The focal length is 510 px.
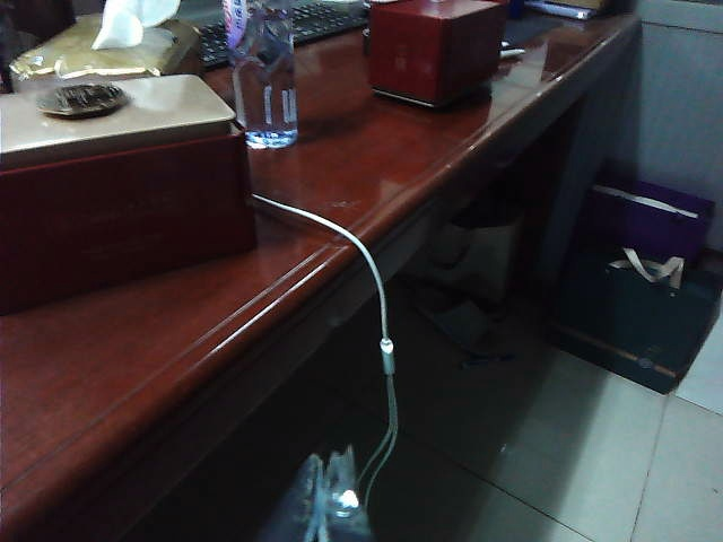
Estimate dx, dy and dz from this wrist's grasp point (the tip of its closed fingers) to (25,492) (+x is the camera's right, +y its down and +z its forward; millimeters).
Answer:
(-128, 52, 109)

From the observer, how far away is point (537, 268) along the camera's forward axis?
155.8 cm

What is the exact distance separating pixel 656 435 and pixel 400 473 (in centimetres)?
58.8

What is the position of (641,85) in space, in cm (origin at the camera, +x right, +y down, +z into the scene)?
(61.8, -41.7, 116.9)

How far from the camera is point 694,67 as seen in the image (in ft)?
3.59

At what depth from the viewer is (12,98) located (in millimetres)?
299

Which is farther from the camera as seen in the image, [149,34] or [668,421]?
[668,421]

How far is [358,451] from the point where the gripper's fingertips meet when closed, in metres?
1.06

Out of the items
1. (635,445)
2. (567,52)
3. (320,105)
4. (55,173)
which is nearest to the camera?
(55,173)

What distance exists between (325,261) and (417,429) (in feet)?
2.94

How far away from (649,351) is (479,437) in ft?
1.59

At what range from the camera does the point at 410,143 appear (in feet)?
1.66

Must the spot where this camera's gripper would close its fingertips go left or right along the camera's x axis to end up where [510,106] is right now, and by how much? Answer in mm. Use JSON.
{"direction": "right", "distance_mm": 176}

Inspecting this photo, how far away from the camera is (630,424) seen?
1.18m

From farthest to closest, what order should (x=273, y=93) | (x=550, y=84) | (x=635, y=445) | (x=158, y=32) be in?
(x=635, y=445) → (x=550, y=84) → (x=273, y=93) → (x=158, y=32)

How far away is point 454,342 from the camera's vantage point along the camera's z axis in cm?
136.2

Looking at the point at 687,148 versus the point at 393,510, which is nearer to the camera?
the point at 393,510

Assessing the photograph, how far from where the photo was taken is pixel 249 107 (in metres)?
0.46

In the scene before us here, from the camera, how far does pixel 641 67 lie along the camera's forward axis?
45.37 inches

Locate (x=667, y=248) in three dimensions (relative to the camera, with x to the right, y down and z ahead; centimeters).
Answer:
(71.7, -4.9, 123.9)

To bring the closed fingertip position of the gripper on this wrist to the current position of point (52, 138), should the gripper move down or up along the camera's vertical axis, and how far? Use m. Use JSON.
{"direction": "up", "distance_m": 0.103}

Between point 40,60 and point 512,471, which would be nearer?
point 40,60

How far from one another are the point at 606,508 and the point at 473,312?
0.53 metres

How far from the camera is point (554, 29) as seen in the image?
951mm

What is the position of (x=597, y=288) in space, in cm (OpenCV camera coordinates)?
(56.5, 4.7, 127.2)

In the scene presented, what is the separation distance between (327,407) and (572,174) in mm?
864

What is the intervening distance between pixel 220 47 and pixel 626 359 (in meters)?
1.15
